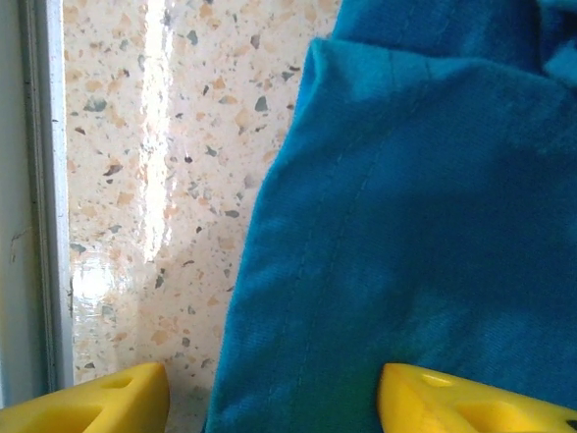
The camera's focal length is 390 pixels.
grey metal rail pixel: 2,196
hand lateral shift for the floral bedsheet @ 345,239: No floral bedsheet visible.
